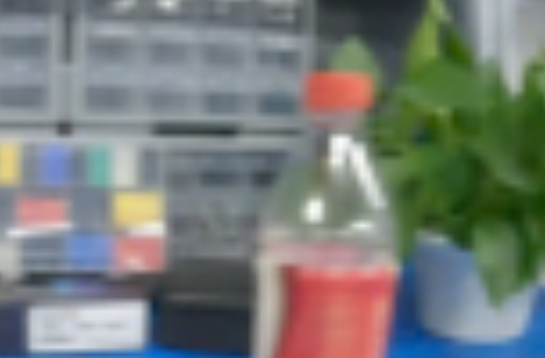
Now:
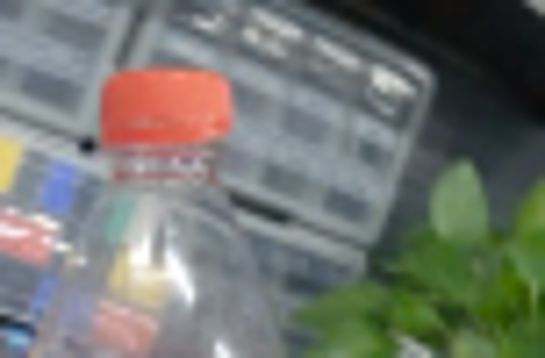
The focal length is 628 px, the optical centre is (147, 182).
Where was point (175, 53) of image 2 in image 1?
[105, 36]
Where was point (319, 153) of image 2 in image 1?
[241, 72]
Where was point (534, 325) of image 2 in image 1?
[449, 140]
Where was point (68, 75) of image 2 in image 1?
[31, 81]
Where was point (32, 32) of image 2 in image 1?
out of view
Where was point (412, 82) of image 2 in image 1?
out of view
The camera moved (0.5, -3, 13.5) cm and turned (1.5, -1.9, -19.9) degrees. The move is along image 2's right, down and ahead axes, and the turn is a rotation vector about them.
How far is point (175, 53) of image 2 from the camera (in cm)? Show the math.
Same point in image 1: (105, 36)
Lens distortion: small
With the camera's turn undone = (105, 36) rotated by (-1.5, 1.9, 19.9) degrees = (175, 51)
Parallax in y = 51 − 53 = -2 px, too small to triangulate
Depth by eye ≈ 51.8 cm
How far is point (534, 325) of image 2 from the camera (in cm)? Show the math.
Same point in image 1: (449, 140)
Lens distortion: too large to triangulate
Depth by eye ≈ 41.1 cm
